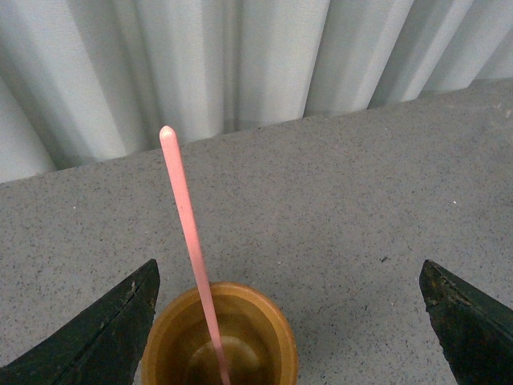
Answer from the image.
from the fingertips, is the cup under 200 mm away
Answer yes or no. Yes
